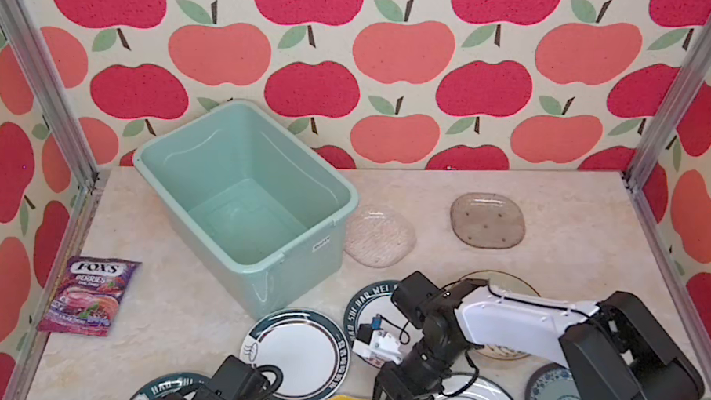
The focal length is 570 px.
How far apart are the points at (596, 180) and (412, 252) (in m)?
0.46
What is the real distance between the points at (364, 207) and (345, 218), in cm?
25.0
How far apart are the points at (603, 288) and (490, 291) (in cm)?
47.3
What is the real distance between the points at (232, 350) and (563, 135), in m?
0.80
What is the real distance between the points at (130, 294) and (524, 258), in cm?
74.0
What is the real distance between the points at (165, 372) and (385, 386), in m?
0.37
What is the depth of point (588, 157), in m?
1.25
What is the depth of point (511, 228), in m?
1.14
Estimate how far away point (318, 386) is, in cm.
92.5
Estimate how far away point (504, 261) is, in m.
1.09
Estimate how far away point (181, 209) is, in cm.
92.4
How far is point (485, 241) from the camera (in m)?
1.12
